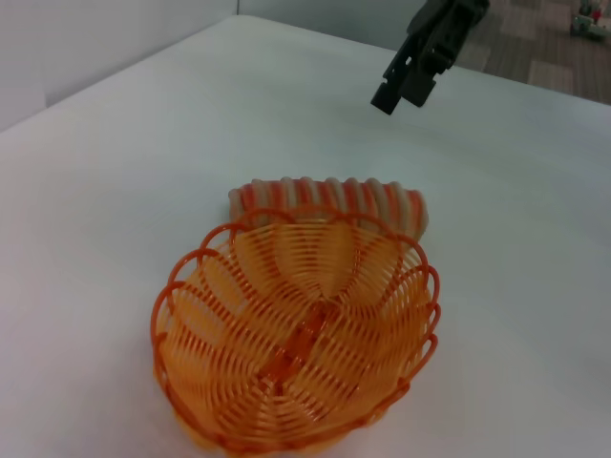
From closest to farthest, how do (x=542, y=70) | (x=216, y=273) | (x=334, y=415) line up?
(x=334, y=415)
(x=216, y=273)
(x=542, y=70)

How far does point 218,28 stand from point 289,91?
0.649 ft

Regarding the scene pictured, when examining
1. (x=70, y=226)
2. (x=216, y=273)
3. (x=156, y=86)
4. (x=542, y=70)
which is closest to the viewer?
(x=216, y=273)

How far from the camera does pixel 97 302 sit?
0.330m

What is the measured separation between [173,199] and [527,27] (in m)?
2.657

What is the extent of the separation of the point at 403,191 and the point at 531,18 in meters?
2.777

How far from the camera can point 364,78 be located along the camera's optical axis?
2.207 feet

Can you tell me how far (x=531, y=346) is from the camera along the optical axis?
0.349m

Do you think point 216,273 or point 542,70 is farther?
point 542,70

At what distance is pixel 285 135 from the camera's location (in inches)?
20.81

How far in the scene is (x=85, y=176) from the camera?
432 mm

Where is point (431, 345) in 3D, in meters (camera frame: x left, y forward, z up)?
(-0.076, 0.332, -0.065)

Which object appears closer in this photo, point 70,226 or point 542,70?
point 70,226

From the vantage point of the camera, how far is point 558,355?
0.346m

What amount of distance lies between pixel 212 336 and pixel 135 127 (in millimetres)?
262

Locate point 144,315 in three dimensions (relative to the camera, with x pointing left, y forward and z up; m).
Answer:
(0.087, 0.328, -0.047)

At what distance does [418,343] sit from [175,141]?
29.0 centimetres

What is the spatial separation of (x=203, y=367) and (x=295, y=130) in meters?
0.301

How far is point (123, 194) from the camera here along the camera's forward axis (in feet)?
1.378

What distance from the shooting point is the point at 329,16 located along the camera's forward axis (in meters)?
0.838

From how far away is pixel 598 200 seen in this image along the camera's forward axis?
0.507 meters

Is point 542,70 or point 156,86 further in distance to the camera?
point 542,70

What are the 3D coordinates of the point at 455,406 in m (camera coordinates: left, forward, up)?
(-0.081, 0.304, -0.091)
